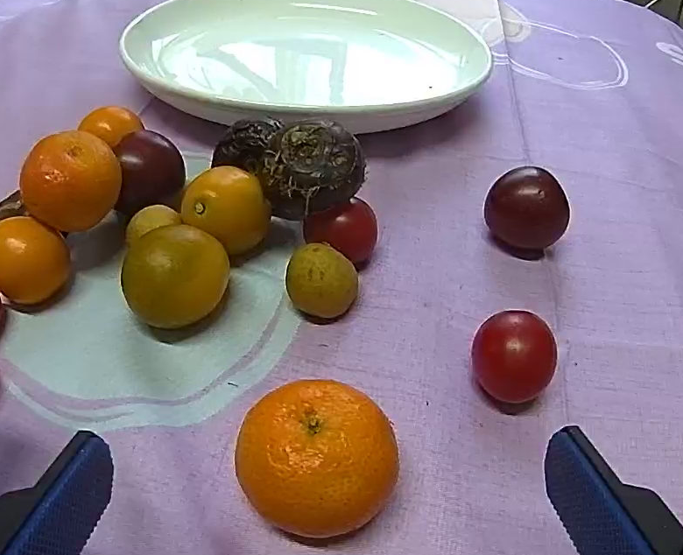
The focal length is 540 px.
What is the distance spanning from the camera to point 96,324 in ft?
0.646

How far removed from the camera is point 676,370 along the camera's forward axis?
19.5 cm

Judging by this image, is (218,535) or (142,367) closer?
(218,535)

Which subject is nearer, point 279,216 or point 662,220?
point 279,216

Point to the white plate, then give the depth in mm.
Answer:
(306, 59), 374 mm

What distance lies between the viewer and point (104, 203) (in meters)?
0.203

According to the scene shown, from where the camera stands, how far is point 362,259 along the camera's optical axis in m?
0.225

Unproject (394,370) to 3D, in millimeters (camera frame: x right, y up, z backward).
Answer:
(19, -34, -193)

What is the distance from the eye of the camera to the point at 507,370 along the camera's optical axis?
0.571ft

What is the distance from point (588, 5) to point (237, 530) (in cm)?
66.4

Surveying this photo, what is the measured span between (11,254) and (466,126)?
267mm

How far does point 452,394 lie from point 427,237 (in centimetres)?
8.6

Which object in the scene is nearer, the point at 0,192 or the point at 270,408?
the point at 270,408

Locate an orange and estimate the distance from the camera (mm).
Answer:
[317,459], 131 mm

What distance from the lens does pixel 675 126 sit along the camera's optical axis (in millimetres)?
356

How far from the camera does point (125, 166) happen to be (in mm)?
226

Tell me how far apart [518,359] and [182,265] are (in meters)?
0.120

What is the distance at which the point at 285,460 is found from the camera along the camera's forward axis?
0.430ft

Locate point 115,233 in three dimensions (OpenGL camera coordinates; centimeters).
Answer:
(-10.5, 2.1, -23.5)
